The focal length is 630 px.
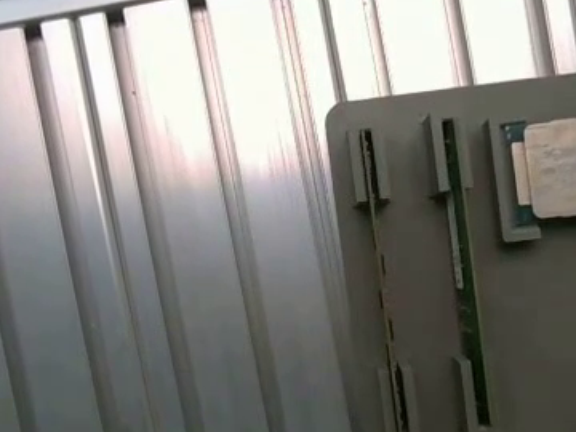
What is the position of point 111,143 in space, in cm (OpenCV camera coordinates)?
(-8.5, -3.4, 31.7)

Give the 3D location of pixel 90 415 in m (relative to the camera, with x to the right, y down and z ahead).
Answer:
(-0.096, 0.097, 0.307)

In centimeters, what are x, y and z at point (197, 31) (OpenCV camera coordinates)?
(-4.3, -8.9, 32.0)

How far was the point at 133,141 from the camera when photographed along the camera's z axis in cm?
31.6

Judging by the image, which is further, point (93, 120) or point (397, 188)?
point (93, 120)

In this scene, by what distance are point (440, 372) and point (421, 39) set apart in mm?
159

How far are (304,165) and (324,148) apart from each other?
0.01m

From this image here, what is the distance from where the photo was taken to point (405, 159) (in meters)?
0.29

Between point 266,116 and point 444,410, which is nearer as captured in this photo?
point 444,410

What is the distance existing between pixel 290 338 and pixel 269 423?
0.04 meters

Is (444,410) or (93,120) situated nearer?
(444,410)

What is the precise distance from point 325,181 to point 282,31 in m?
0.08

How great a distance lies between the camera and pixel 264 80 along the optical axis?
1.026 feet

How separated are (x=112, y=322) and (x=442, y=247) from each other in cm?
16.2

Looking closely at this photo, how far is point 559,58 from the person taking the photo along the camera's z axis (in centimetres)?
30.1

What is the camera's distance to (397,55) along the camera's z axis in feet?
1.01

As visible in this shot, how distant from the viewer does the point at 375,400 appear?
0.29 m

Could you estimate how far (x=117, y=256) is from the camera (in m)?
0.31

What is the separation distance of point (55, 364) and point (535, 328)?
23.1 cm

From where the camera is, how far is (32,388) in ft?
1.02

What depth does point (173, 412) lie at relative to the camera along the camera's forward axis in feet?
1.00
